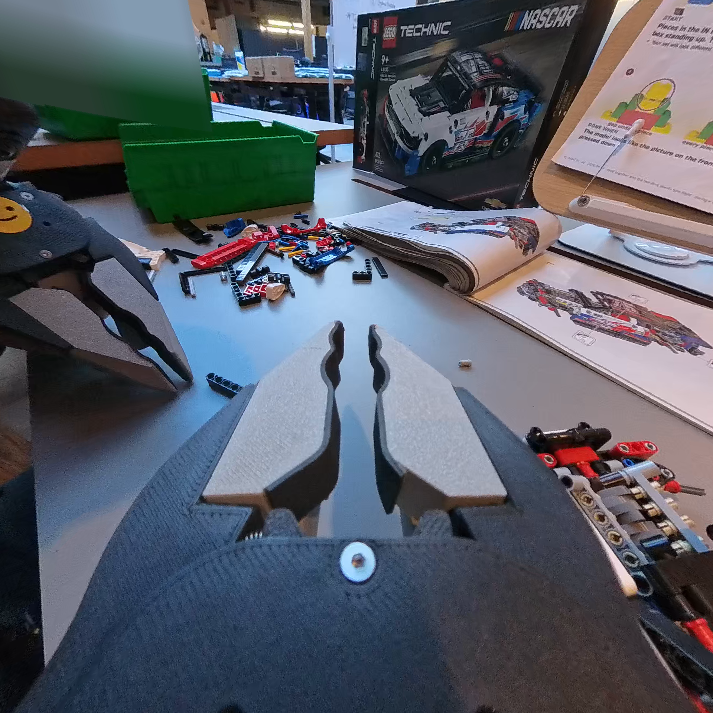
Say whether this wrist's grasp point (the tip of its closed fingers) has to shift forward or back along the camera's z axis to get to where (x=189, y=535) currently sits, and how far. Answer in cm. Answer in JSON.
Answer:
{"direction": "back", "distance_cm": 9.6}

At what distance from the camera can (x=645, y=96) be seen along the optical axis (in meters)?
0.33

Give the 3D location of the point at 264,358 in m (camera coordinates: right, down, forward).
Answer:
(-0.078, 0.001, 0.256)

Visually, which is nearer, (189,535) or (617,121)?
(189,535)

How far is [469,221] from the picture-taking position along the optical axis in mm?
410

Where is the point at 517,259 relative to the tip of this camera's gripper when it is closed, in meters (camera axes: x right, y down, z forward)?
(0.190, -0.100, 0.199)

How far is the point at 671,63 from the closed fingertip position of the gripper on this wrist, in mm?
477

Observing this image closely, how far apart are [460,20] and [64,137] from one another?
67.8cm

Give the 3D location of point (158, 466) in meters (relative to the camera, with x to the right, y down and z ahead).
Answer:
(-0.122, 0.068, 0.184)

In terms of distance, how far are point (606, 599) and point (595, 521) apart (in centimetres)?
11.1

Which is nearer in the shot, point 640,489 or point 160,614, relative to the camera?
point 160,614

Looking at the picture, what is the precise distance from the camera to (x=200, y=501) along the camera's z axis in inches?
2.47

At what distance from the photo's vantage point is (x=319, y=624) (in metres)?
0.04

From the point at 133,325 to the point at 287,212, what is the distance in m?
0.38

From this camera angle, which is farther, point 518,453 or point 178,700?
point 518,453

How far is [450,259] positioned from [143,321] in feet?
0.96

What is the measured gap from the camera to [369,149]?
2.307 feet

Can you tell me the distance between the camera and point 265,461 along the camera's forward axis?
0.07m

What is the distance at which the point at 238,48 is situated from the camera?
4303 mm

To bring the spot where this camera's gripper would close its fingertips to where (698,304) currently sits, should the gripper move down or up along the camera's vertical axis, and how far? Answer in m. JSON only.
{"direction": "up", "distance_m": 0.045}

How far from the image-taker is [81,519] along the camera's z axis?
162mm

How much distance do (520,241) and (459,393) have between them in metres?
0.34

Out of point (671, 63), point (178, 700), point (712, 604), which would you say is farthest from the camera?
point (671, 63)

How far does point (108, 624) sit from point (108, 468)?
0.18 m

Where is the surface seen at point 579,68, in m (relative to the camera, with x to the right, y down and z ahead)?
(0.290, -0.376, 0.390)

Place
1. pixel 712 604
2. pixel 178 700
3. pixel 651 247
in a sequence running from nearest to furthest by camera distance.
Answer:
pixel 178 700 → pixel 712 604 → pixel 651 247

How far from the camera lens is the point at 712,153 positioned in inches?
11.91
